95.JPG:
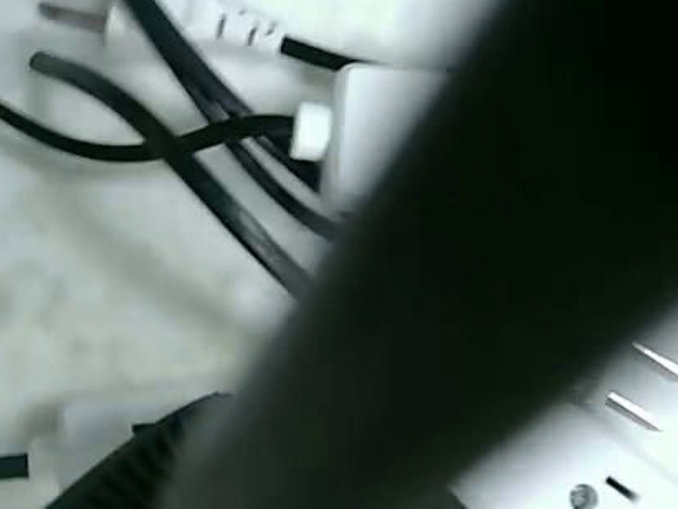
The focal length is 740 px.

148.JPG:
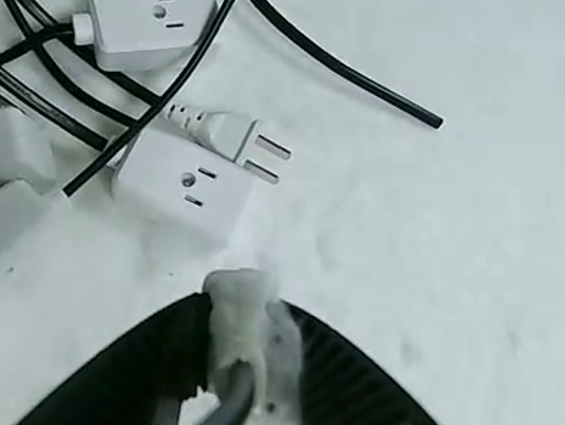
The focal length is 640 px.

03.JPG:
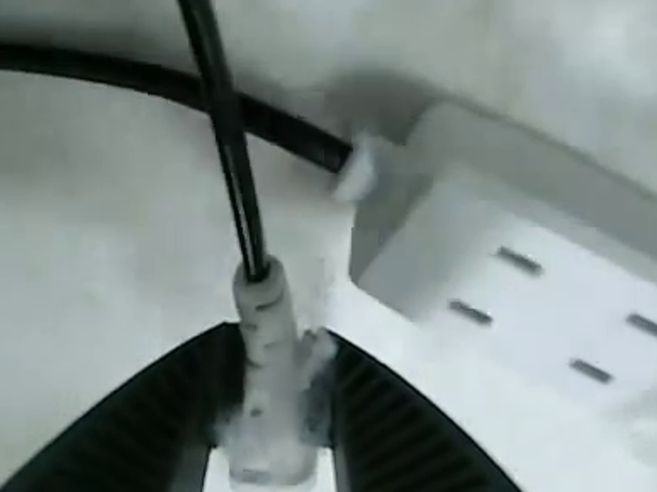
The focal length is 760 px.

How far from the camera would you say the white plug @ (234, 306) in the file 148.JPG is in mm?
128

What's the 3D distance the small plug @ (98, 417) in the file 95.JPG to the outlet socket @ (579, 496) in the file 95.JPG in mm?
99

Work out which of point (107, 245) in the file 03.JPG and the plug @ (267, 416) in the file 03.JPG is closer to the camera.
plug @ (267, 416) in the file 03.JPG

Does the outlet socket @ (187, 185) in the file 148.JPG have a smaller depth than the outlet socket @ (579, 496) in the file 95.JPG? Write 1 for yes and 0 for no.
0

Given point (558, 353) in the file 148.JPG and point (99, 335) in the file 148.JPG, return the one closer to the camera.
point (99, 335) in the file 148.JPG

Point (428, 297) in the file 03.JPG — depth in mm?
113

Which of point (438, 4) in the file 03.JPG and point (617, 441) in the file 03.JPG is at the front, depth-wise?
point (438, 4) in the file 03.JPG

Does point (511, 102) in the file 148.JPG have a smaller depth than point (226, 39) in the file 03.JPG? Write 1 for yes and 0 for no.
0

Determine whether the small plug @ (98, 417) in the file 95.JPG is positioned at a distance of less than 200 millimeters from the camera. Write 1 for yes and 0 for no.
1

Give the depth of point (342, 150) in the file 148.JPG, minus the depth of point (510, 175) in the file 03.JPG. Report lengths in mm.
174

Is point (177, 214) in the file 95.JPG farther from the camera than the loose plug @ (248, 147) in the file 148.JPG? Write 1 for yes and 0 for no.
0

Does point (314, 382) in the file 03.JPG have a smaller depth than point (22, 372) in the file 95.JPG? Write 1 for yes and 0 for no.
1

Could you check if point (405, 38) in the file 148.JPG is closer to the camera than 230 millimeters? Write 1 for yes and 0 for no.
0

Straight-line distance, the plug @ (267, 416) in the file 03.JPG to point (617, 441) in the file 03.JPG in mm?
80

